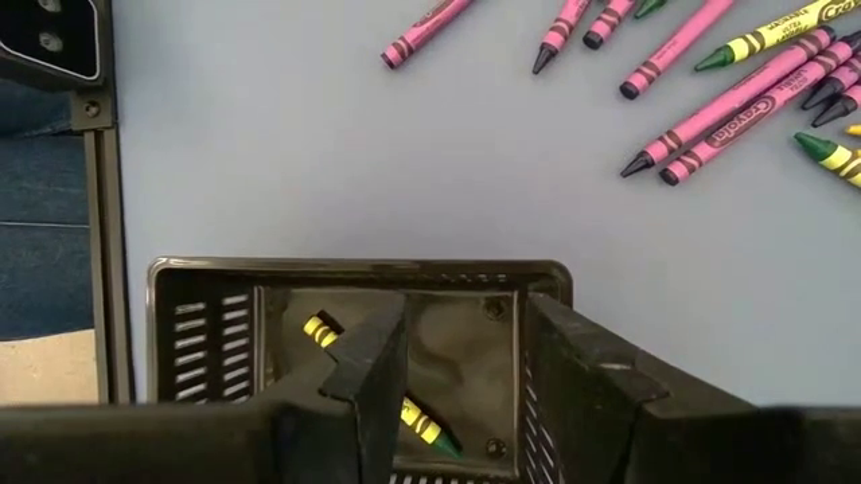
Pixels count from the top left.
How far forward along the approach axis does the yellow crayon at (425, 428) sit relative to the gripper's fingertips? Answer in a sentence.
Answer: Measured along the approach axis, the fingertips are short of the yellow crayon at (425, 428) by 0.059 metres.
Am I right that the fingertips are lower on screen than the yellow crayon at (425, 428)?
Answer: No.
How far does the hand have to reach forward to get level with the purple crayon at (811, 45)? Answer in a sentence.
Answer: The forward distance from the fingertips along the tool axis to the purple crayon at (811, 45) is 0.088 metres.
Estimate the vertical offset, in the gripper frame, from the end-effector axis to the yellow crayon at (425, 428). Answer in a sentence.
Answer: The TCP, moving up or down in the tool frame to center on the yellow crayon at (425, 428), needs to go 0.093 metres down.
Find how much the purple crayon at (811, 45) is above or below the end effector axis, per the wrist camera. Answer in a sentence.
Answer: The up/down offset of the purple crayon at (811, 45) from the tool axis, in the gripper frame, is 0.067 metres up.
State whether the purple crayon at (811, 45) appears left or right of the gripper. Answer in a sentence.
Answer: To grasp the purple crayon at (811, 45), the jaws have to slide right.
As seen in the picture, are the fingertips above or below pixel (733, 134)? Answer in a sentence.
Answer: The fingertips appear below pixel (733, 134) in the picture.
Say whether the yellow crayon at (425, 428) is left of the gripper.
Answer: yes
